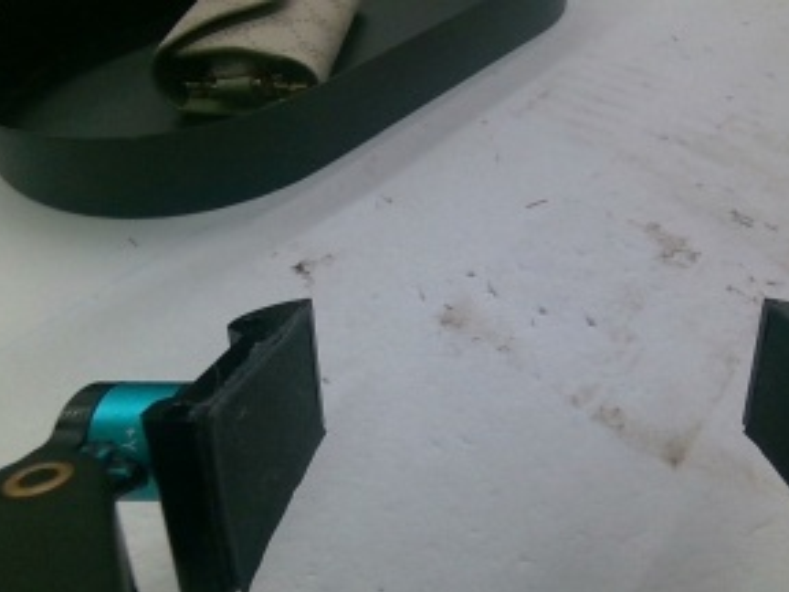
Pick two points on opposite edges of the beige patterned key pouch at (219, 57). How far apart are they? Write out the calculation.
Real span ≈ 6.5 cm
Edge pixels: (157, 57), (335, 57)
Span in pixels = 335 - 157 = 178 px
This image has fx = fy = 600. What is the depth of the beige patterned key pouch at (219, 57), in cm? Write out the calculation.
Depth = focal length × real span / span in pixels = 600 × 6.5 / 178 = 21.9 cm
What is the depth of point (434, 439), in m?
0.14
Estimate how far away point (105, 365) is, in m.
0.16
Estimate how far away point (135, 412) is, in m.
0.08
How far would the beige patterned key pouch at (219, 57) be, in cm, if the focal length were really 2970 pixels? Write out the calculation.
Depth = focal length × real span / span in pixels = 2970 × 6.5 / 178 = 108.5 cm
